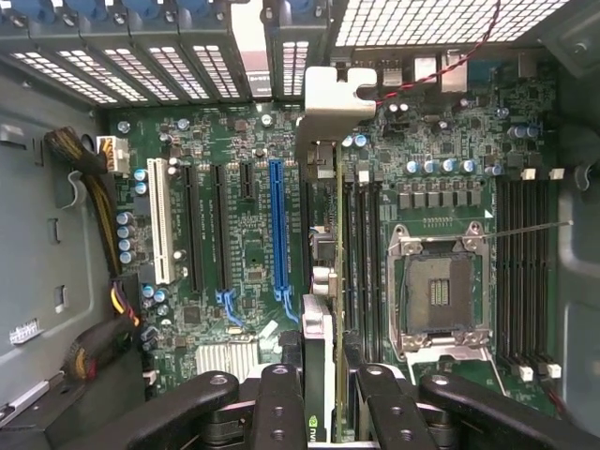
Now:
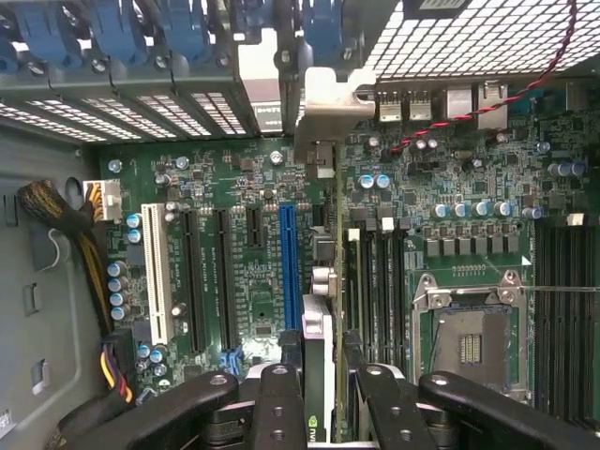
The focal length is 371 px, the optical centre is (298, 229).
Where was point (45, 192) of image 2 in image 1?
[68, 136]
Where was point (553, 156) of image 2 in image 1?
[512, 120]
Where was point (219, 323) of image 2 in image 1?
[216, 268]
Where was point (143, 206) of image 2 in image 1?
[149, 161]
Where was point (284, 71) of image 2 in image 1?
[268, 26]
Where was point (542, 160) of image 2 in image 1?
[502, 125]
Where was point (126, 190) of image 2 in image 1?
[133, 149]
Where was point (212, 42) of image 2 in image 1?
[210, 2]
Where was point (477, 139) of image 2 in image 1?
[445, 105]
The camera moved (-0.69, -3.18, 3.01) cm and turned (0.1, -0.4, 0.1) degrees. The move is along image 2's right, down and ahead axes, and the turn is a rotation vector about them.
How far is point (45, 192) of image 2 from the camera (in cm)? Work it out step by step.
Match in image 1: (68, 136)
Lens distortion: small
Corrected for the turn = (68, 136) rotated by (-0.1, 0.4, -0.1) degrees = (72, 137)
Disparity in y = 137 - 192 = -55 px
Pixels from centre = 137 - 229 = -92 px
Depth = (focal length * move down - pixels from centre * move ahead) / disparity = (371 * (-3.18) - (-92) * 3.01) / (-55) = (-1179.78 - (-276.92)) / (-55) = -902.86 / (-55) = 16.4 cm
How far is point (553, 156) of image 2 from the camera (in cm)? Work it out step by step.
Match in image 1: (512, 120)
Lens distortion: small
Corrected for the turn = (512, 120) rotated by (-0.1, 0.4, -0.1) degrees = (515, 120)
Disparity in x = 515 - 553 = -38 px
Pixels from centre = 515 - 298 = 217 px
Depth = (focal length * move right - pixels from centre * move ahead) / disparity = (371 * (-0.69) - 217 * 3.01) / (-38) = (-255.99 - 653.17) / (-38) = -909.16 / (-38) = 23.9 cm
